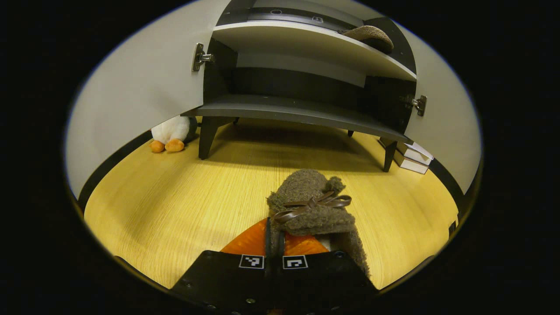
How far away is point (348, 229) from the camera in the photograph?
0.319 ft

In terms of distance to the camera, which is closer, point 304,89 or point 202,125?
point 202,125

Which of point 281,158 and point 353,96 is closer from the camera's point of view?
point 281,158

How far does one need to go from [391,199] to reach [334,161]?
6.83 inches

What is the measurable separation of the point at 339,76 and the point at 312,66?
0.10 metres

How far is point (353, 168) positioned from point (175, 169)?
0.39 metres

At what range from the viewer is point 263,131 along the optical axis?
416 mm

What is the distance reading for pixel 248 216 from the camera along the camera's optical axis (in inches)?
6.84

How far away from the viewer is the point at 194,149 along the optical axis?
0.967 ft

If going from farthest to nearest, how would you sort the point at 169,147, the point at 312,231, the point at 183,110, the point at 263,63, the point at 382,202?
the point at 263,63 > the point at 169,147 > the point at 382,202 > the point at 183,110 > the point at 312,231

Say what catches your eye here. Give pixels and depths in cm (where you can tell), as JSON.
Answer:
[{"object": "fuzzy brown slipper", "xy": [311, 205]}, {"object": "wooden floor", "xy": [175, 205], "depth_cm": 16.1}, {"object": "open shoe cabinet", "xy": [297, 109], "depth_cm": 23.6}]

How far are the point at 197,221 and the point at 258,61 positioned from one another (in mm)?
480

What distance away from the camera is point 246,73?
0.35 m

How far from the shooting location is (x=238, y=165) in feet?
0.87

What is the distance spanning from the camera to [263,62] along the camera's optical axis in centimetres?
33.7

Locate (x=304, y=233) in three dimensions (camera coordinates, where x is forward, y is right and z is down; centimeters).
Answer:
(10.0, 2.1, 7.2)

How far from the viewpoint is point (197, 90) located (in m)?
0.17

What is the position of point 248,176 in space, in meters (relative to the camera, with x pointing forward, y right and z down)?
(0.242, -0.054, 0.037)
